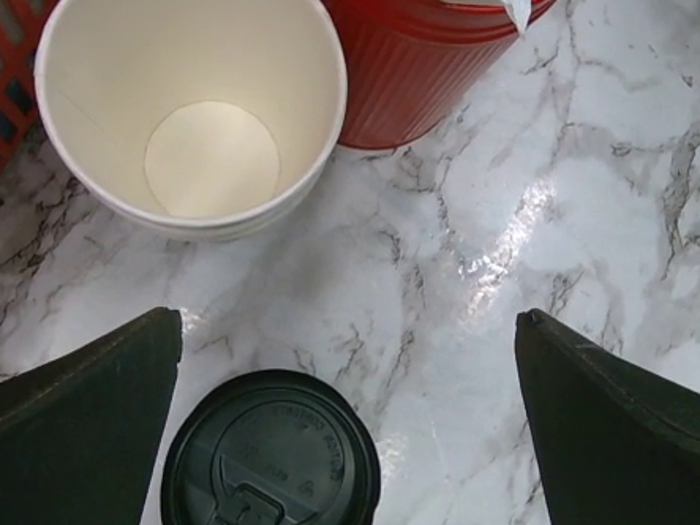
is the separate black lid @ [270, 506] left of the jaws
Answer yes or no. yes
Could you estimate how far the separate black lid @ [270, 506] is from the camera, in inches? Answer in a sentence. The camera depth at the separate black lid @ [270, 506] is 11 inches.
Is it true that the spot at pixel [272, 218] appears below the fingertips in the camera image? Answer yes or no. No.
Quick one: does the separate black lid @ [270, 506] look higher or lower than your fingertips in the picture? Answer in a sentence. The separate black lid @ [270, 506] is lower in the picture.
